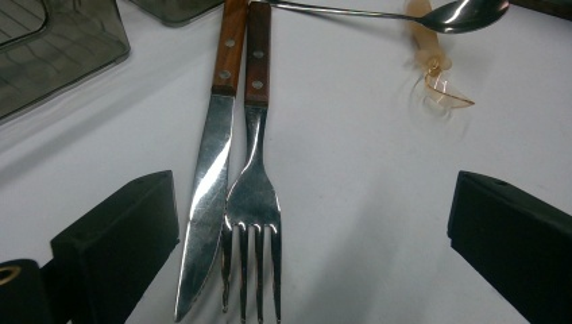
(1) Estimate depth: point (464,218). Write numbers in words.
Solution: Eight centimetres.
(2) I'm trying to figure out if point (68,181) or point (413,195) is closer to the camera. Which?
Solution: Point (68,181).
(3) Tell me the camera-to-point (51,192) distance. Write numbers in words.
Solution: Twelve centimetres.
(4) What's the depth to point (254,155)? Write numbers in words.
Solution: Fourteen centimetres.
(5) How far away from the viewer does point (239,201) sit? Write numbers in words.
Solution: Thirteen centimetres.
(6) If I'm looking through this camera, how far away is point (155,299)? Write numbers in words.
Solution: Ten centimetres.
